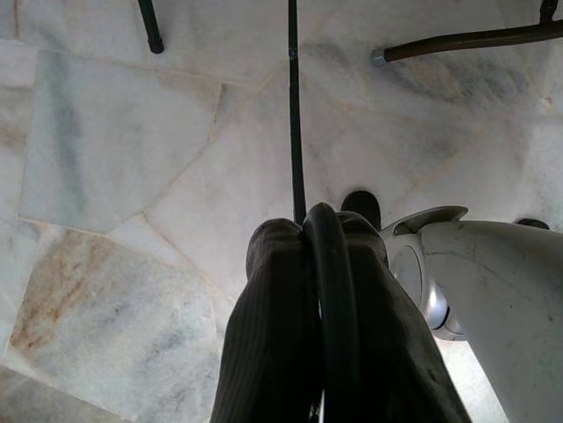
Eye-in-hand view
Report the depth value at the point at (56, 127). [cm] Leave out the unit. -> 65.5
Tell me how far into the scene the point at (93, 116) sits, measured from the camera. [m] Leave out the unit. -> 0.648
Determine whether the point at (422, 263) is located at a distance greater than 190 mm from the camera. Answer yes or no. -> Yes
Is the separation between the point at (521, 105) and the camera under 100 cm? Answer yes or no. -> Yes
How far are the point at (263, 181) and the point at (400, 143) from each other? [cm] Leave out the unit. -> 24.5
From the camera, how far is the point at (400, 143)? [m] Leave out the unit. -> 0.612
